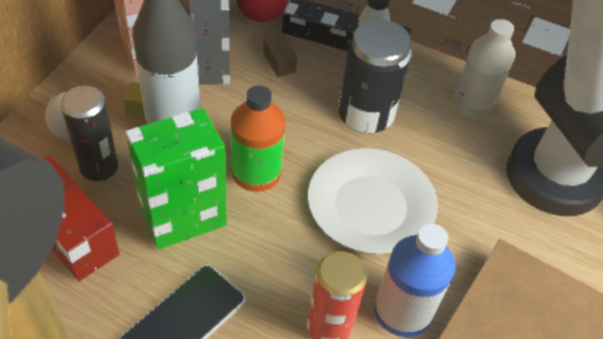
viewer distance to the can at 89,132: 88.3 cm
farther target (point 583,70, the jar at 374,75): The jar at 374,75
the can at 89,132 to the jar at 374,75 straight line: 36.8 cm
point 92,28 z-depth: 115.1 cm
